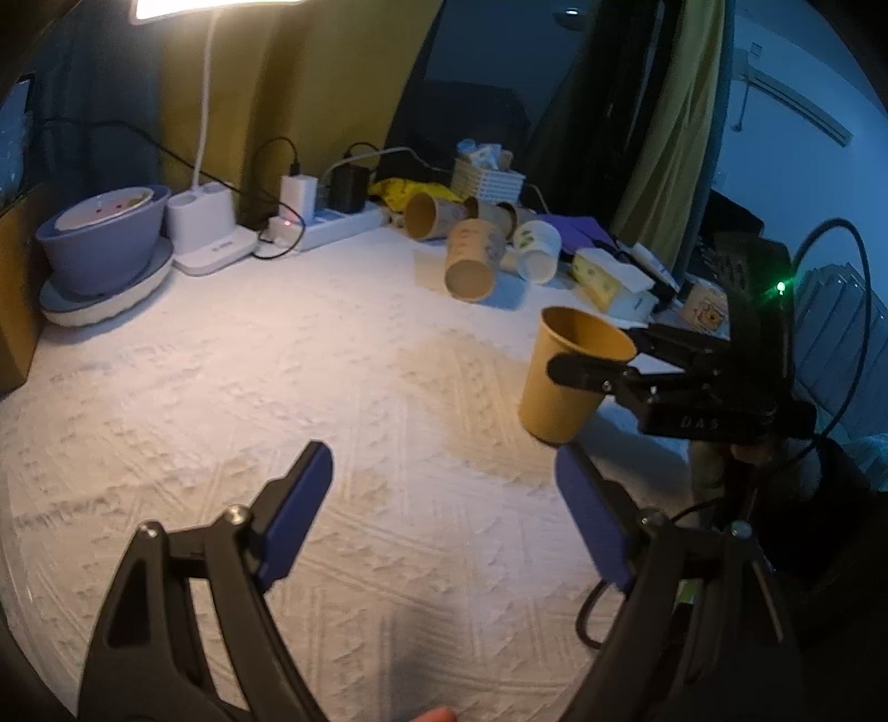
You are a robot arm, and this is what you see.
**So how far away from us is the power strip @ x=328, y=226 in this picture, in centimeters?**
38.9 centimeters.

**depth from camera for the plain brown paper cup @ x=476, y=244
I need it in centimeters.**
34.2 centimeters.

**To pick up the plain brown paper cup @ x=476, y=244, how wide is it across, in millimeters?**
54 millimeters.

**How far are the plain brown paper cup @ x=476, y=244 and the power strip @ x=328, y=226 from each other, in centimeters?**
19.1 centimeters.

